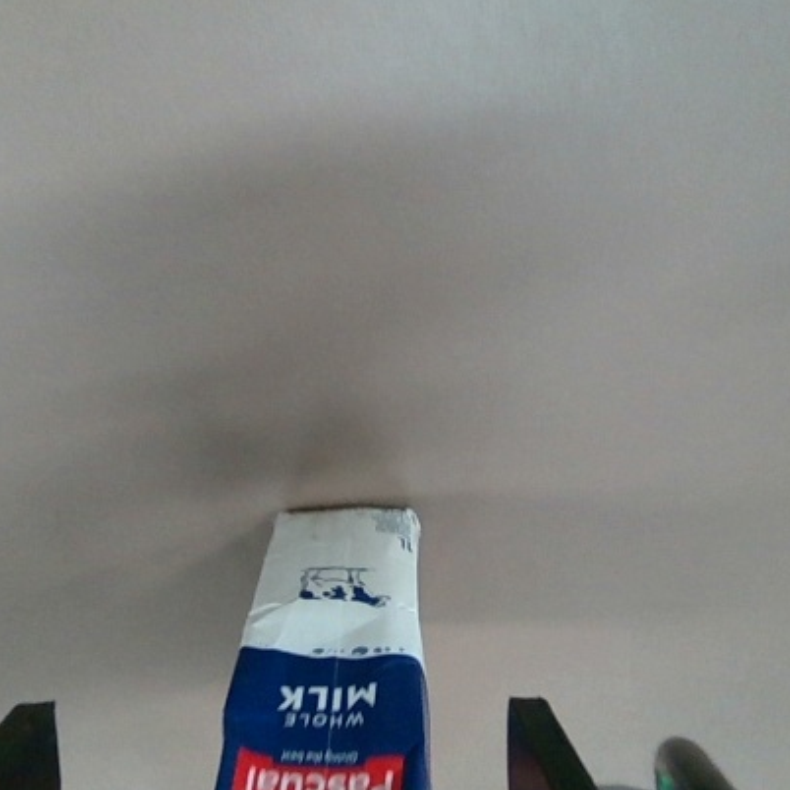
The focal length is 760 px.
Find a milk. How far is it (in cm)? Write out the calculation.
Pixel: (329, 747)
Edges: (225, 703), (427, 703)
Size in the image = 427 - 225 = 202 px
Actual size: about 6.8 cm
Depth = focal length * actual size / size in the image = 760 * 6.8 / 202 = 25.6 cm
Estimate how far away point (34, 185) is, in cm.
33.7
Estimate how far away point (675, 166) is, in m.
0.32
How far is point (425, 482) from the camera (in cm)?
38.4
